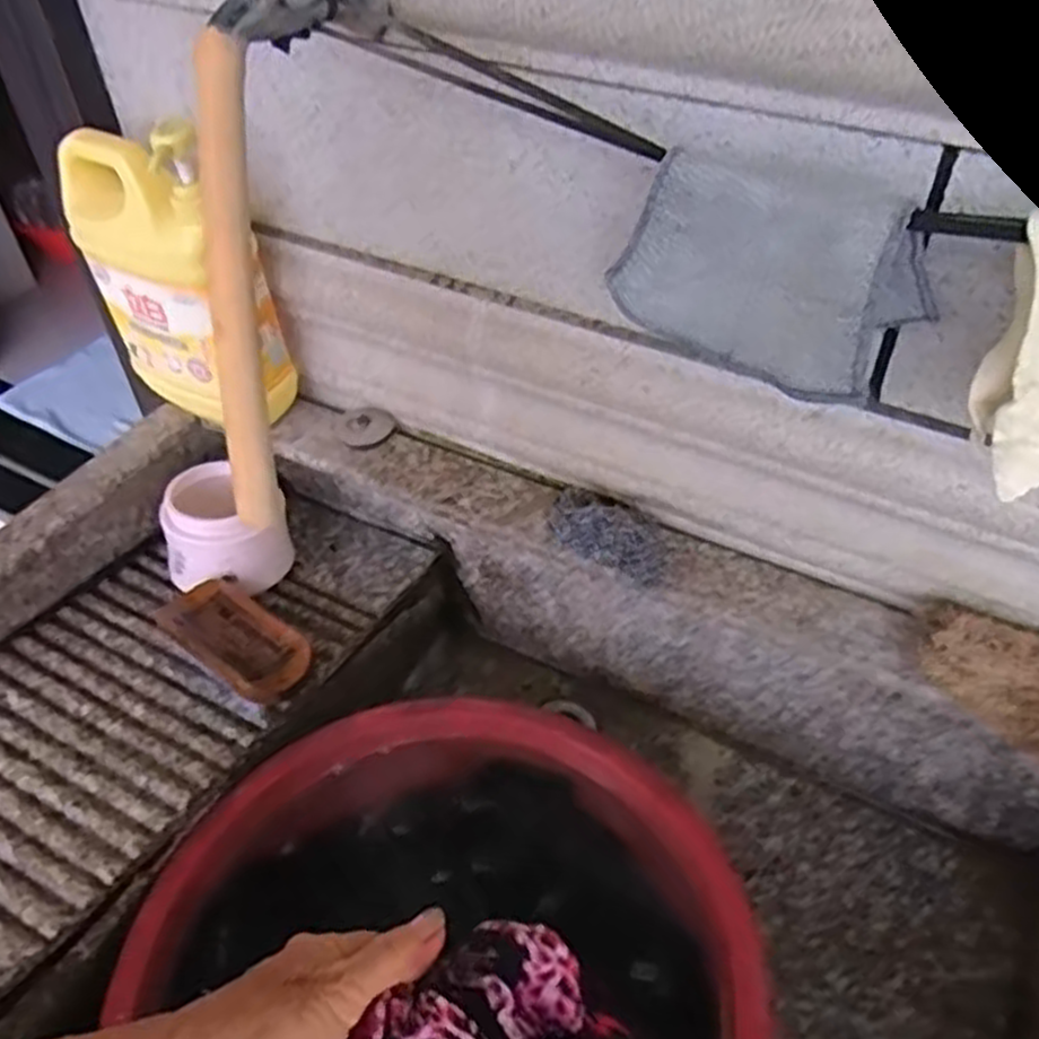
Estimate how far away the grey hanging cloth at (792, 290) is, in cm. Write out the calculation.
Opposite edges: (647, 196), (935, 318)
Physical size: about 15.3 cm
Size in the image = sqrt((935 - 647)^2 + (318 - 196)^2) = 313 px
Focal length: about 900 px
Distance from the camera = focal length * physical size / size in the image = 900 * 15.3 / 313 = 44.0 cm
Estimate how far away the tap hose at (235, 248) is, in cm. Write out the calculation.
Opposite edges: (216, 28), (257, 530)
Physical size: about 26.6 cm
Size in the image = sqrt((257 - 216)^2 + (530 - 28)^2) = 504 px
Distance from the camera = focal length * physical size / size in the image = 900 * 26.6 / 504 = 47.5 cm
